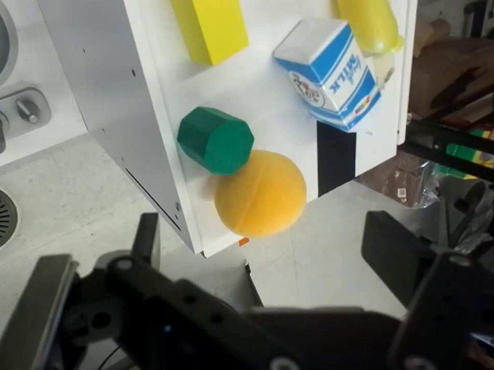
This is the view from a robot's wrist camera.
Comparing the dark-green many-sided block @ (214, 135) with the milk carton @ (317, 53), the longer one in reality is the milk carton.
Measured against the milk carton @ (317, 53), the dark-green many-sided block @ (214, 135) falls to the left in the image.
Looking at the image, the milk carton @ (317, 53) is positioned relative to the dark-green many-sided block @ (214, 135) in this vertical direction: up.
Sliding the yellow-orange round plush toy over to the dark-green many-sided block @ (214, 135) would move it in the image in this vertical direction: up.
